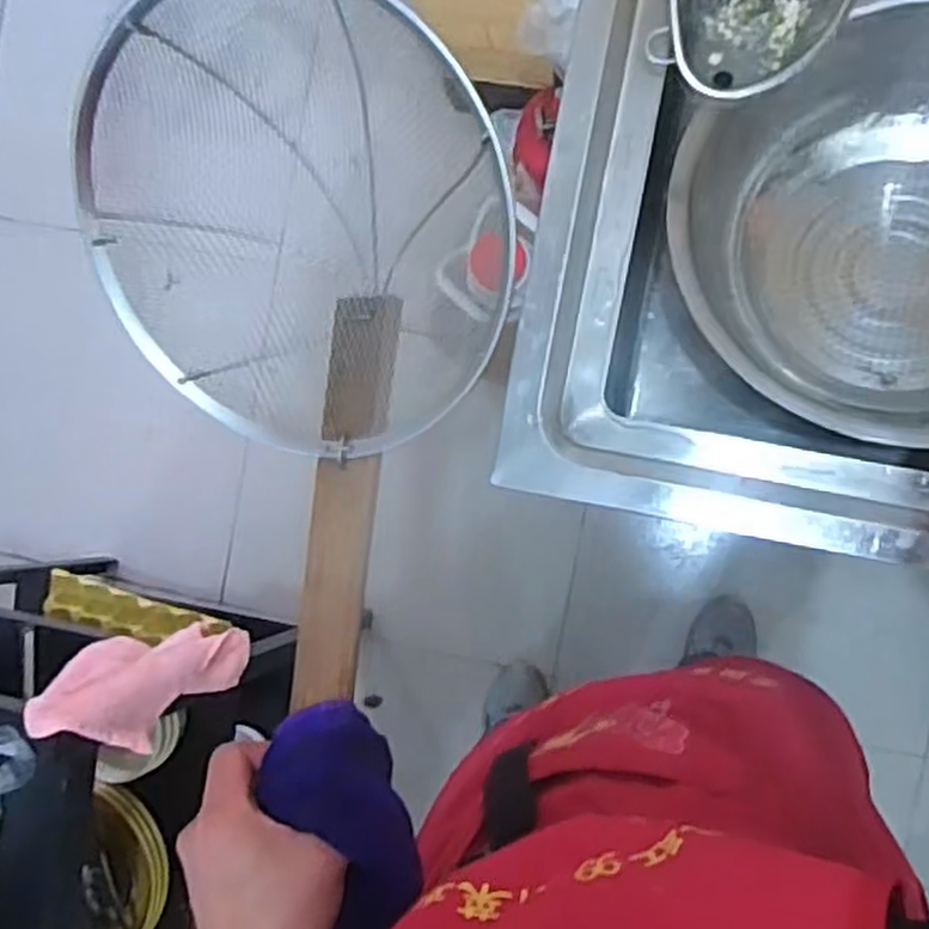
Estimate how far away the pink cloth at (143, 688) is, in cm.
82.0
